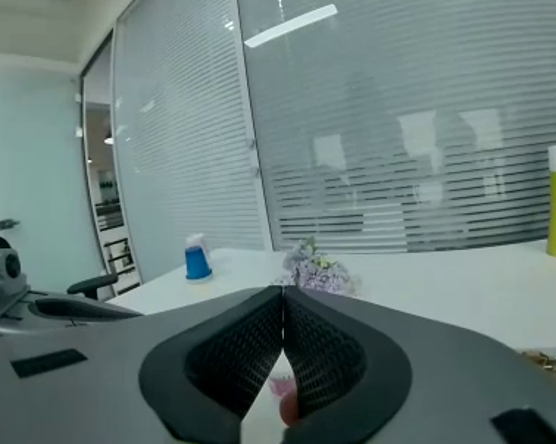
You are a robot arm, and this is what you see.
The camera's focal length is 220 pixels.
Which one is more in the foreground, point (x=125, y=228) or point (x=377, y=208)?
point (x=377, y=208)
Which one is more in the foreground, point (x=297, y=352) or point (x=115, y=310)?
point (x=297, y=352)
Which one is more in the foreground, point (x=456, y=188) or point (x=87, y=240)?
point (x=456, y=188)
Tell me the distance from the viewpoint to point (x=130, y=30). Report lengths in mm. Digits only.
935
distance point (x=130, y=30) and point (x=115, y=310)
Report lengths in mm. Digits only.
1676
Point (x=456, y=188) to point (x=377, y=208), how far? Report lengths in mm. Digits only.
213
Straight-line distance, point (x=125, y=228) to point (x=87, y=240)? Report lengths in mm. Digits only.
890
